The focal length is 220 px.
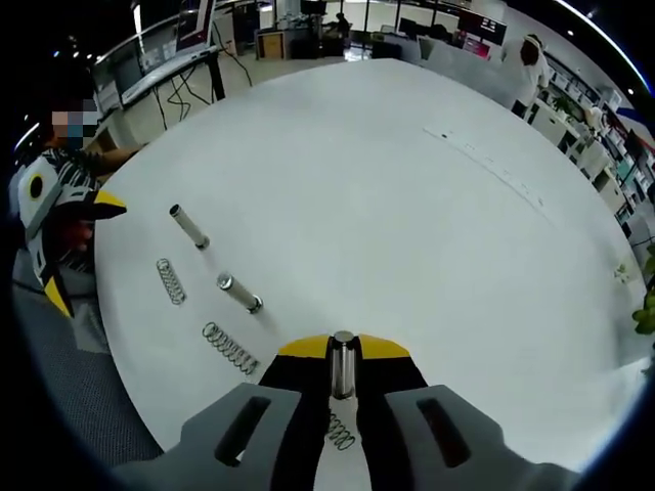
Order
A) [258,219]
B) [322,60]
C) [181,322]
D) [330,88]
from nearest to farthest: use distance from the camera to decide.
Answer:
[181,322] → [258,219] → [330,88] → [322,60]

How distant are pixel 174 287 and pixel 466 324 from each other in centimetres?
28.3

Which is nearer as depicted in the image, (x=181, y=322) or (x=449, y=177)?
(x=181, y=322)

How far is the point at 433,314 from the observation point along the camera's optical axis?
0.17 meters

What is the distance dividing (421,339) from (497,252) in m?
0.14

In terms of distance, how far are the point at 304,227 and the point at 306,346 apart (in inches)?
5.45

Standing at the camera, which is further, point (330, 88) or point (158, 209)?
point (330, 88)

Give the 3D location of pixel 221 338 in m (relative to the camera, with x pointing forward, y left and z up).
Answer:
(0.152, 0.097, -0.080)

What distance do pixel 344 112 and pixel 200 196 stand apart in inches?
11.45

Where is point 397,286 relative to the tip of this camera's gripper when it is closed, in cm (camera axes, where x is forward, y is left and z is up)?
(5.7, -5.0, 2.3)

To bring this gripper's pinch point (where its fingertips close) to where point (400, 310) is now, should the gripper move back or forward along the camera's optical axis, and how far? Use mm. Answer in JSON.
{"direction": "forward", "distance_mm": 46}

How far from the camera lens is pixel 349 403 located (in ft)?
0.43

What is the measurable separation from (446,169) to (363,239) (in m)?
0.18

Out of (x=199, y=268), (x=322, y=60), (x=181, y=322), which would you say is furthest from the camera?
(x=322, y=60)

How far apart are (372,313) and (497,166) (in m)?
0.36

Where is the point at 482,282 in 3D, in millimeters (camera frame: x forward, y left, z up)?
(184, -150, -41)

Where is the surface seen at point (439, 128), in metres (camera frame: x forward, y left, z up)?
(0.347, -0.201, 0.224)

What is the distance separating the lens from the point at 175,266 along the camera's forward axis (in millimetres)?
185

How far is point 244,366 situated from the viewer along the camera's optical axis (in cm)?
14.2

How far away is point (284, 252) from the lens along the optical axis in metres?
0.20

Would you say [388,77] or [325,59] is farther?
[325,59]

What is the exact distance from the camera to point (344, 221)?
0.716 ft

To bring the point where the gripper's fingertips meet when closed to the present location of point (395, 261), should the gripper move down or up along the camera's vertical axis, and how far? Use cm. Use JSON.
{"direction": "up", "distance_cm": 4.5}

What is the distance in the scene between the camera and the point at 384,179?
0.832ft

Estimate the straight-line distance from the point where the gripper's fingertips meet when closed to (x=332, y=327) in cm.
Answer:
3.9

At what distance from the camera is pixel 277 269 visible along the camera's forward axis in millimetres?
189

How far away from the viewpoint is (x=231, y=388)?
131 mm
